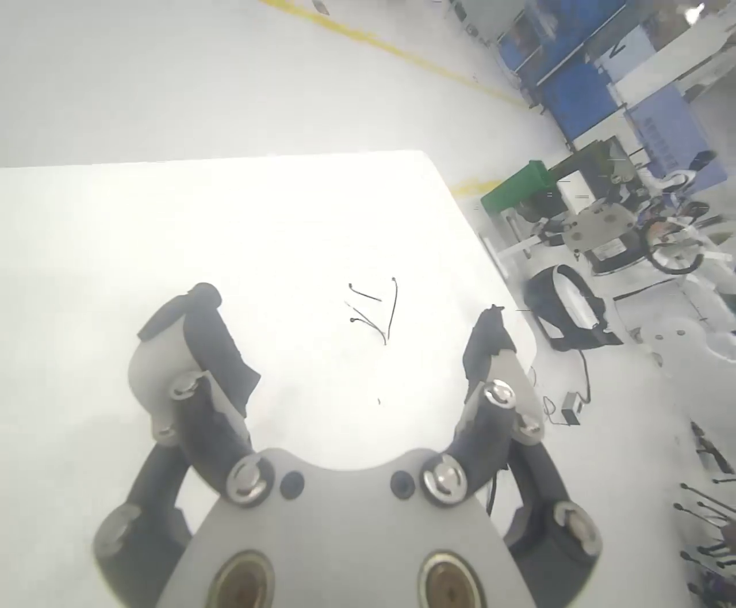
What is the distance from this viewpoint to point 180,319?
90mm

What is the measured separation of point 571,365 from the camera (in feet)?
7.312

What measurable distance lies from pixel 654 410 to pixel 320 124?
14.687ft

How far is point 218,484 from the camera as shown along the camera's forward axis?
0.065m

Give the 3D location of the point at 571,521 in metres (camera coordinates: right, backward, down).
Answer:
(0.054, -0.063, 0.054)

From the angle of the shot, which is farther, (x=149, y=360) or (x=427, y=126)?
(x=427, y=126)

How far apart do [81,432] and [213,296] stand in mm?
201

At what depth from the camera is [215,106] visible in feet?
3.880

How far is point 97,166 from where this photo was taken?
0.847ft

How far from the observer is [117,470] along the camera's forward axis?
7.82 inches

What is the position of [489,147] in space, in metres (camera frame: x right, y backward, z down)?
(1.579, -2.987, -1.795)

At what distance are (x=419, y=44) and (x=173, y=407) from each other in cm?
398.4

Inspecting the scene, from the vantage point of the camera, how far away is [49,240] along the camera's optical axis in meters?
0.222

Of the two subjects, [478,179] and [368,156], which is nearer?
[368,156]

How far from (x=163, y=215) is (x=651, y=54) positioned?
275.25 inches

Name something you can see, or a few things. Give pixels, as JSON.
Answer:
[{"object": "zip ties", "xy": [372, 325]}]

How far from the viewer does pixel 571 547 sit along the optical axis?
0.060 metres

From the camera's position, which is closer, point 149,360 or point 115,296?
point 149,360
